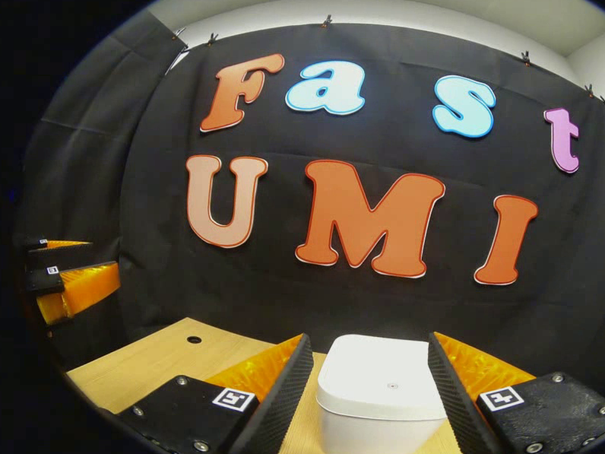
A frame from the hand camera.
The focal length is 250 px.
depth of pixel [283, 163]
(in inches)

Approximately 25.4in.

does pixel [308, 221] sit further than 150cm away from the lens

No.

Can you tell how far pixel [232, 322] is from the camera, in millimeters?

Approximately 754mm.

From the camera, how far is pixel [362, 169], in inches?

Approximately 23.1in.

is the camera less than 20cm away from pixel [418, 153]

No.

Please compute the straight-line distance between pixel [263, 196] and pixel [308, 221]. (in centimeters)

Approximately 15.4cm.

